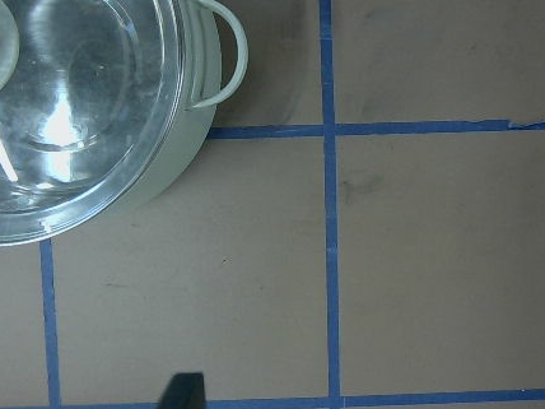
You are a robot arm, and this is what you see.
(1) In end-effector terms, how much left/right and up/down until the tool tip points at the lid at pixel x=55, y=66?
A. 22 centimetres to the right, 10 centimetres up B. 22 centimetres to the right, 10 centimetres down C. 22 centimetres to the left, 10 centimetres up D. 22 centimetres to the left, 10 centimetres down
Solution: C.
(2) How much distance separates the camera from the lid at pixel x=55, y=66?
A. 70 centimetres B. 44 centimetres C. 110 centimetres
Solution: B.
